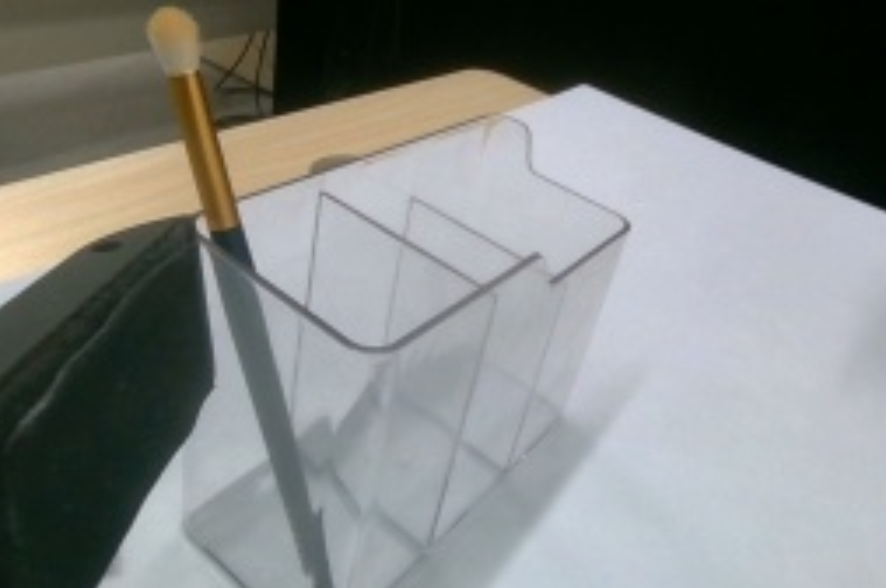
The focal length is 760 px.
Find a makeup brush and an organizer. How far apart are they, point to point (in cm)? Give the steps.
Makeup brush: pixel (173, 29), depth ~ 15.8 cm
Organizer: pixel (421, 292), depth ~ 19.1 cm
Difference in the image plane ~ 7.7 cm
Depth difference = 19.1 - 15.8 = 3.3 cm
Straight-line distance = sqrt(difference in the image plane**2 + depth difference**2) = sqrt(7.7**2 + 3.3**2) = 8.4 cm
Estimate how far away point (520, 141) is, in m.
0.262
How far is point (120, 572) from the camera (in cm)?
19.8
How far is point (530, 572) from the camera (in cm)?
22.5
